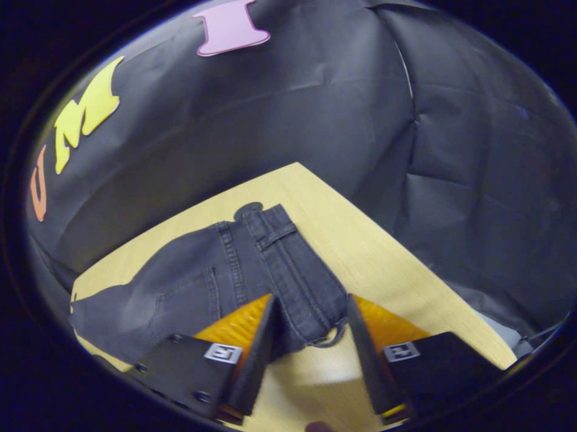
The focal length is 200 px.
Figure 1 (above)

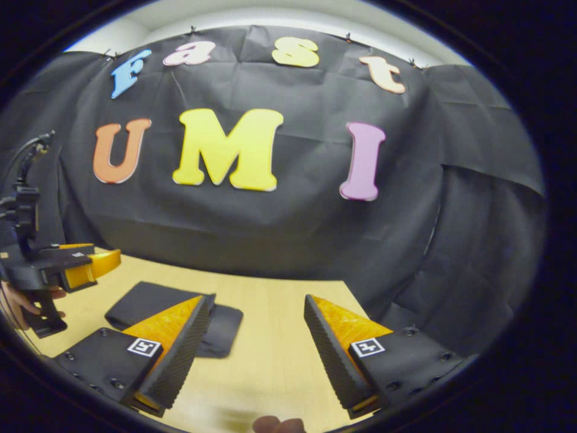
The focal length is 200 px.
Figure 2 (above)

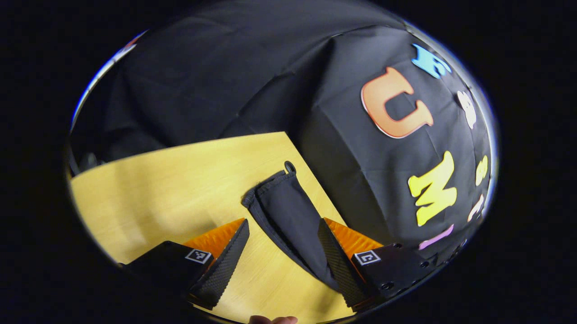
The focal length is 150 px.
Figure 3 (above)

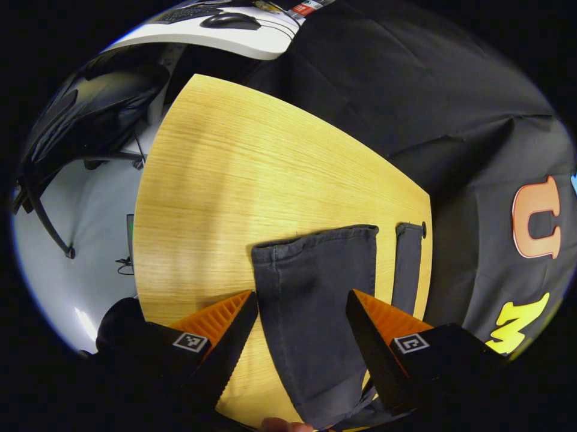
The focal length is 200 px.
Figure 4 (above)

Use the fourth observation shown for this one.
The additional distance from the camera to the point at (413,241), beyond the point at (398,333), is 11.2in.
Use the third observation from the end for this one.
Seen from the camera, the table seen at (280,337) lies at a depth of 15.8in.
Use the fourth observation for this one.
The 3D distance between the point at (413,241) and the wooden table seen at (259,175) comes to 14.7in.
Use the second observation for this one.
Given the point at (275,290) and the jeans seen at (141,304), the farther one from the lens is the point at (275,290).
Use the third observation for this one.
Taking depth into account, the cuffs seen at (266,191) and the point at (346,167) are 14.5in apart.
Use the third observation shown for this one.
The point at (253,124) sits 25.3in from the camera.
